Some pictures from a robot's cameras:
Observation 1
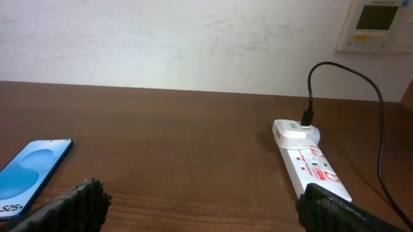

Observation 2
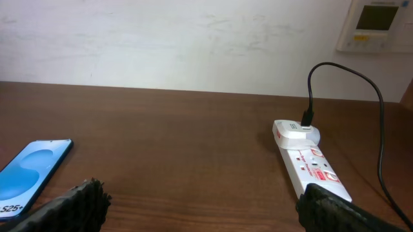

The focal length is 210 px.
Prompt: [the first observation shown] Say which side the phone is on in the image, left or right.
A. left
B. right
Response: A.

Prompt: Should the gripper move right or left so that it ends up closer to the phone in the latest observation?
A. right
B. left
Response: B.

